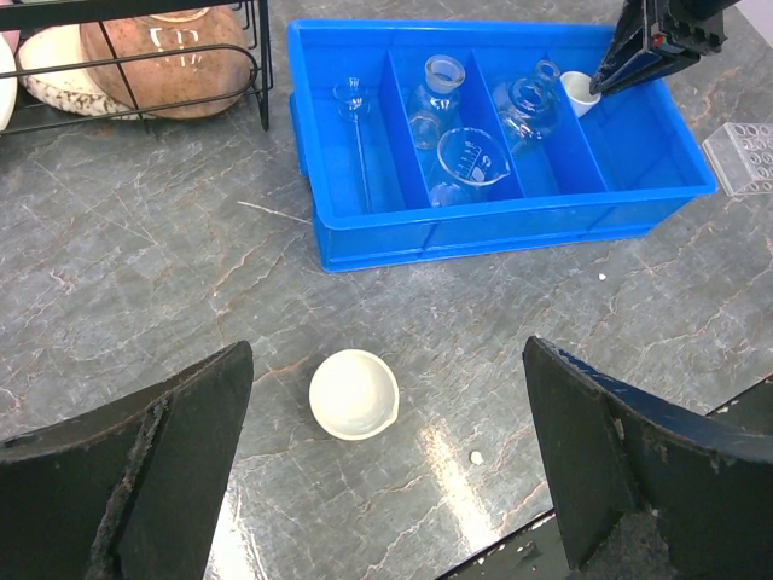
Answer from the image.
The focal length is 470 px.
I'm trying to figure out if the little white cup at (575, 81) or the small white dish at (353, 392) is closer to the camera. Which? Use a full sentence.
Answer: Between the small white dish at (353, 392) and the little white cup at (575, 81), the nearer to the camera turns out to be the small white dish.
how far apart the small white dish at (353, 392) and the little white cup at (575, 81)
A rough figure will do. Use a full sentence.
Answer: The distance of the small white dish at (353, 392) from the little white cup at (575, 81) is about 0.39 m.
For my lab report, what is the width of the small white dish at (353, 392)? A rough figure will do. Use a full sentence.
Answer: From the image, the width of the small white dish at (353, 392) is estimated at 0.06 m.
depth of the blue tray
A rough figure will do. Use a full sentence.
Answer: Relative to the camera, the blue tray sits at a depth of 0.49 m.
